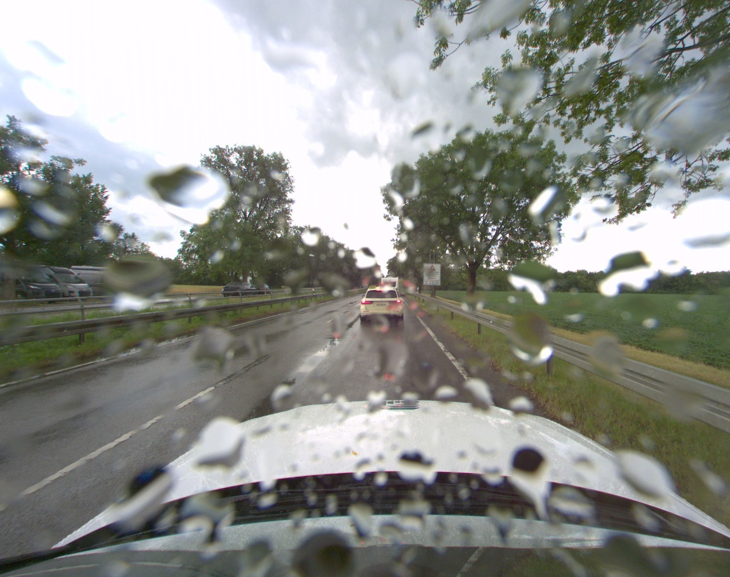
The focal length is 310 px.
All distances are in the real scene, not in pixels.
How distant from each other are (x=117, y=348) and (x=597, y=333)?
20.9m

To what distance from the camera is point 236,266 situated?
45129 mm

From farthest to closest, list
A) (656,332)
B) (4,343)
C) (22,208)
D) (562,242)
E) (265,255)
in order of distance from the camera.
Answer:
(265,255), (562,242), (22,208), (656,332), (4,343)

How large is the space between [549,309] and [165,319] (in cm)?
3344

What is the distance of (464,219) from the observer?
666 inches

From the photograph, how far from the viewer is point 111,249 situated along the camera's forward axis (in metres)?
38.2

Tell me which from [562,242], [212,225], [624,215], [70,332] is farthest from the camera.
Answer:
[212,225]

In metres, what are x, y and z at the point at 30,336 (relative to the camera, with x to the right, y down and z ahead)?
(-6.71, 0.96, 6.82)

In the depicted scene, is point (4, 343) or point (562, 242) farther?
point (562, 242)

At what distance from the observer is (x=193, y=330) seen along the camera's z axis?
11.1 m

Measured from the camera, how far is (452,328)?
399 inches

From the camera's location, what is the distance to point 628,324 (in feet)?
62.6

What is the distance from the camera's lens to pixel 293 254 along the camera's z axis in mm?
76207

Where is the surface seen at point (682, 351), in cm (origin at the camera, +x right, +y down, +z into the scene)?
(1288, 252, 1155)

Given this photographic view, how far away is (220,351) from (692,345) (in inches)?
696

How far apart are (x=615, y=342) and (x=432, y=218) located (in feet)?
36.4

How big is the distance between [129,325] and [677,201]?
14.8 metres

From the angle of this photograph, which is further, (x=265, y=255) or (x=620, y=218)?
(x=265, y=255)

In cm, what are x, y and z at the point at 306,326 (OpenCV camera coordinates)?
(-218, 142, 1203)

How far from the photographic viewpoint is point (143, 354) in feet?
30.7

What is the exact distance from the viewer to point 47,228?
19.9m

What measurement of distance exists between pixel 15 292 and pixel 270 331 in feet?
60.6

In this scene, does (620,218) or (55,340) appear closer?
(620,218)
